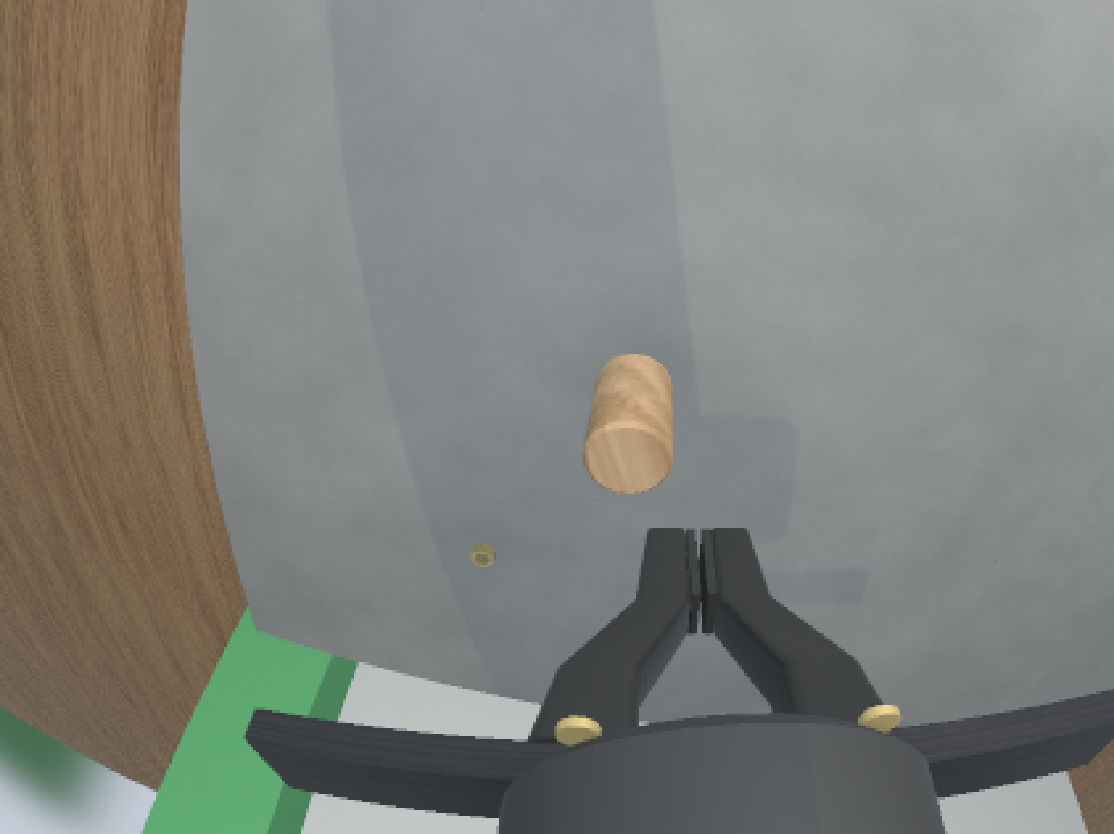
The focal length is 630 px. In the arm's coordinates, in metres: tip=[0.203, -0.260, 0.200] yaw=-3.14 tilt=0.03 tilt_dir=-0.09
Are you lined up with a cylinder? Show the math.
Cylinder: pixel (629, 426)
Going straight down, the gripper lands at: (681, 312)
Error right in the image ~ -0.015 m
Error up in the image ~ -0.016 m
Image right, in the arm's axes = (cos(yaw), sin(yaw)) = (cos(-3.14), sin(-3.14)) = (-1.000, -0.002)
Image up, in the arm's axes = (-sin(yaw), cos(yaw)) = (0.002, -1.000)
Move = error right * image right + error up * image up = -0.015 * (-1.000, -0.002) + (-0.016) * (0.002, -1.000) = (0.015, 0.016) m
Target = tip + move = (0.203, -0.260) + (0.015, 0.016) = (0.218, -0.244) m
Distance to move = sqrt(0.015**2 + 0.016**2) = 0.022 m
Lined up (within 0.02 m)? 0.022 >= 0.02, so no
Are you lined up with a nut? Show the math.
Nut: pixel (479, 555)
Going straight down, the gripper lands at: (681, 312)
Error right in the image ~ -0.084 m
Error up in the image ~ -0.115 m
Image right, in the arm's axes = (cos(yaw), sin(yaw)) = (cos(-3.14), sin(-3.14)) = (-1.000, -0.002)
Image up, in the arm's axes = (-sin(yaw), cos(yaw)) = (0.002, -1.000)
Move = error right * image right + error up * image up = -0.084 * (-1.000, -0.002) + (-0.115) * (0.002, -1.000) = (0.084, 0.115) m
Target = tip + move = (0.203, -0.260) + (0.084, 0.115) = (0.287, -0.145) m
Distance to move = sqrt(0.084**2 + 0.115**2) = 0.142 m
Lined up (within 0.02 m)? 0.142 >= 0.02, so no
